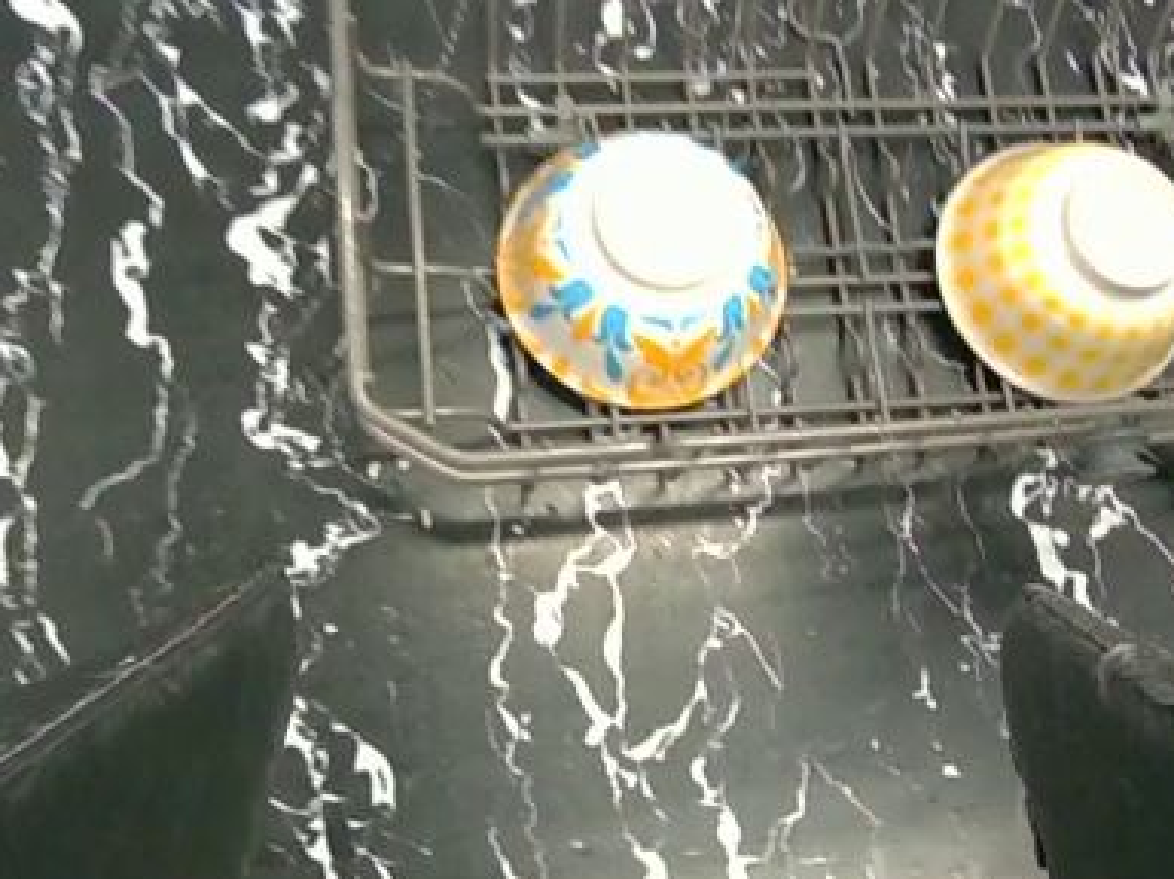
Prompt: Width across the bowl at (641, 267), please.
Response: roughly 11.1 cm

